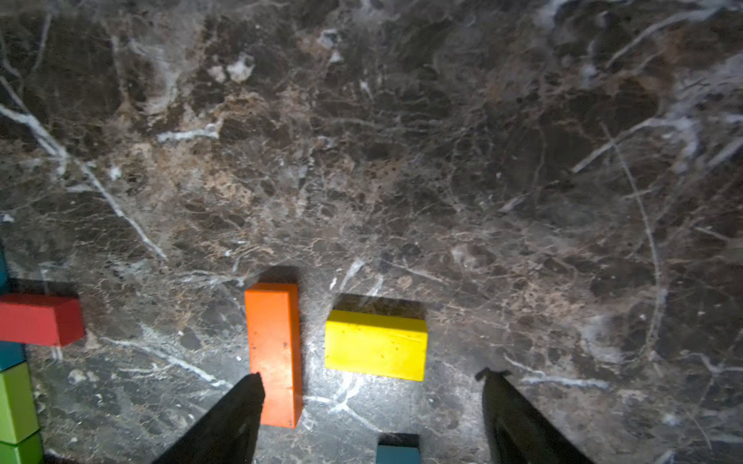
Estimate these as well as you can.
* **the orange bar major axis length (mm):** 91
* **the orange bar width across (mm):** 32
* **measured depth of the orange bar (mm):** 164
